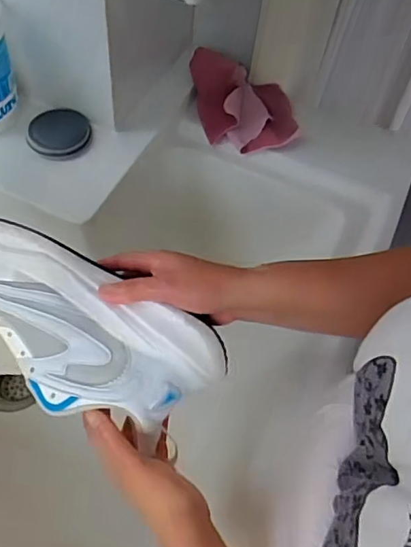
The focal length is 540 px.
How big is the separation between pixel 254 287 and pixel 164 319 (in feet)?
0.263

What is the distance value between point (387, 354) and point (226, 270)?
16.6 centimetres

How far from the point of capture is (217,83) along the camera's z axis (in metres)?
0.762

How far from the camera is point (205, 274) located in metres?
0.456

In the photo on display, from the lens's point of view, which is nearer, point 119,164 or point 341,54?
point 119,164

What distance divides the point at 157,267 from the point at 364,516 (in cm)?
25.2

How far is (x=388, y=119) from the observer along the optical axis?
3.607 ft

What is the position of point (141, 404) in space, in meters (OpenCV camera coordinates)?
(-0.053, 0.107, 0.450)

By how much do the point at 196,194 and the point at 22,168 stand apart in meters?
0.243

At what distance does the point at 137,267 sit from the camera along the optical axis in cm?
49.6

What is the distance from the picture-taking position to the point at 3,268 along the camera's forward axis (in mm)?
431

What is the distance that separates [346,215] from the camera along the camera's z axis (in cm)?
73.8

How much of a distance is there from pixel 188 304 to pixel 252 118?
39.3 centimetres

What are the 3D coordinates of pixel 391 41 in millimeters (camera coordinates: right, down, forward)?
(348, -434, 1004)

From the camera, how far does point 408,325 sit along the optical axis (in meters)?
0.340

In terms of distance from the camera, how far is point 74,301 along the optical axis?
1.471 ft

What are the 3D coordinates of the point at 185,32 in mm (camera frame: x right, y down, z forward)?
(-31, -373, 813)

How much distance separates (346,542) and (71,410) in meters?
0.229

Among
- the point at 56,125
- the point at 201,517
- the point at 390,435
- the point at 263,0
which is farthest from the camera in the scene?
the point at 263,0

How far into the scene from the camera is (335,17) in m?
1.021

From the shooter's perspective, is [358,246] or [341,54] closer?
[358,246]

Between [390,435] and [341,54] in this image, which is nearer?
[390,435]

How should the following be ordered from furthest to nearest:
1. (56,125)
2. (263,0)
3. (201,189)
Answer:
(263,0) → (201,189) → (56,125)
